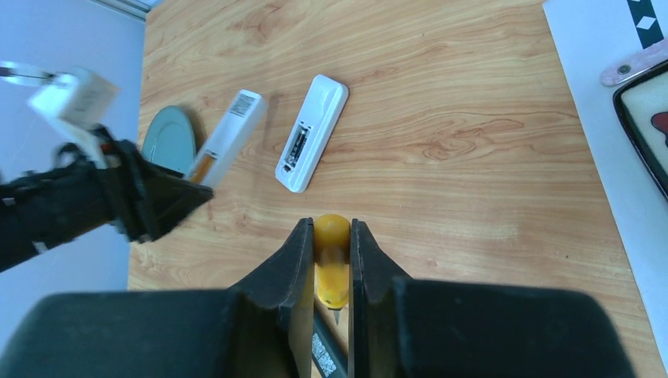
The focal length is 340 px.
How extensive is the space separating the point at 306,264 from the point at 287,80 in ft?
1.23

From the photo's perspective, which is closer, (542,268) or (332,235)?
(332,235)

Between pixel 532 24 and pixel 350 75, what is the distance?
0.17 metres

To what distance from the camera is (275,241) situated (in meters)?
0.43

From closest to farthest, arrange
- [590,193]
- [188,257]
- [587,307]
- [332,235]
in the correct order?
[587,307], [332,235], [590,193], [188,257]

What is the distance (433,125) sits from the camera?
301 mm

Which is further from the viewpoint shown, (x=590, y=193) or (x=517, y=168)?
(x=517, y=168)

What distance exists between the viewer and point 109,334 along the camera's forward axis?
0.03 meters

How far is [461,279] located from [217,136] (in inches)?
11.67

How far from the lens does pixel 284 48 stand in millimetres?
438

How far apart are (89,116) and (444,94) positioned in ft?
0.96

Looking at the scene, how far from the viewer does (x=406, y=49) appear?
12.68 inches

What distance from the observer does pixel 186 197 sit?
1.149 ft

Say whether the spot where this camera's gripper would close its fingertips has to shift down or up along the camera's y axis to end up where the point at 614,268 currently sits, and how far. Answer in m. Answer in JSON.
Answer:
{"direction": "down", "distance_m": 0.034}

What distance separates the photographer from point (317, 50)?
0.40m

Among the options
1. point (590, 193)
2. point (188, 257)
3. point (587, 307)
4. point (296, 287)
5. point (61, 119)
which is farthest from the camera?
point (188, 257)

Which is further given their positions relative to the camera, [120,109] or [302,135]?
[120,109]

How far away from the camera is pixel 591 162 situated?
0.23 meters

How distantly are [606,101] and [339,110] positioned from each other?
226mm

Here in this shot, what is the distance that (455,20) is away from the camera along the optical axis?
0.29 meters

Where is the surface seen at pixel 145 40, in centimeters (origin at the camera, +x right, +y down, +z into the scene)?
(-41.3, -32.7, 74.7)

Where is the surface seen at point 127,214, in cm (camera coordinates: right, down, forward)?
(-18.2, 2.5, 30.0)

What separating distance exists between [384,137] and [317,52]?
146 millimetres

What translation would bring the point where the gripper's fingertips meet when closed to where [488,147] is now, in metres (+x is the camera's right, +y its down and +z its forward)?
(0.133, -0.050, 0.120)

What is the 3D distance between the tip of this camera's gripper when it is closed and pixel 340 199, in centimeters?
21.6

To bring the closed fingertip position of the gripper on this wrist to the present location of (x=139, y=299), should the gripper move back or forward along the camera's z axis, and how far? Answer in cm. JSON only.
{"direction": "back", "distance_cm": 11.5}

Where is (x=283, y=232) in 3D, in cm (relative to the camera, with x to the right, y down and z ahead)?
(-5.8, 5.6, 42.0)
